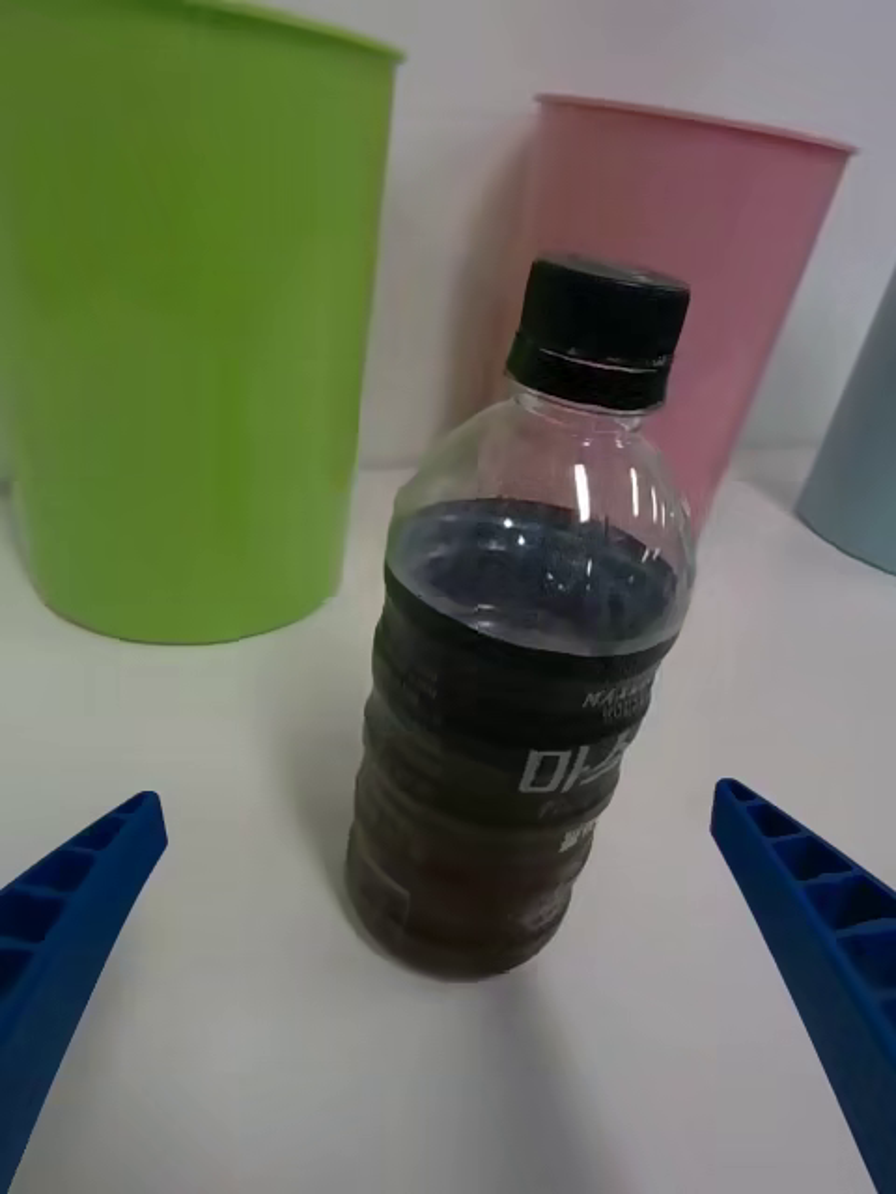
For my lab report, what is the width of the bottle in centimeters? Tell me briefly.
Around 6.1 centimeters across.
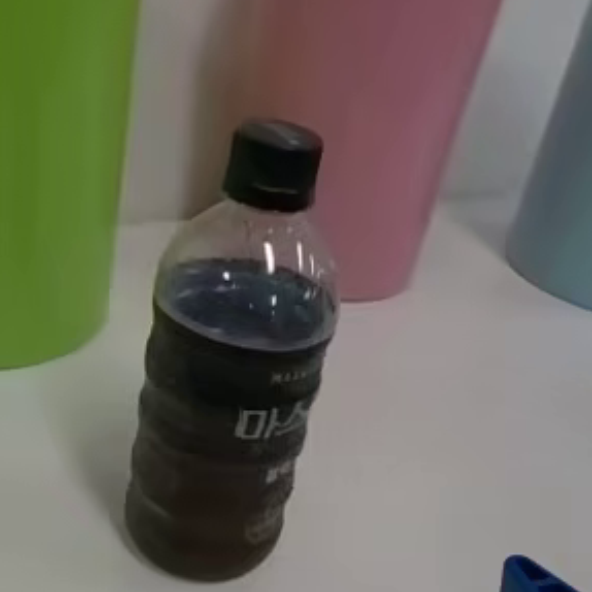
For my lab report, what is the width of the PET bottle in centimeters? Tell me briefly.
Around 6.3 centimeters across.
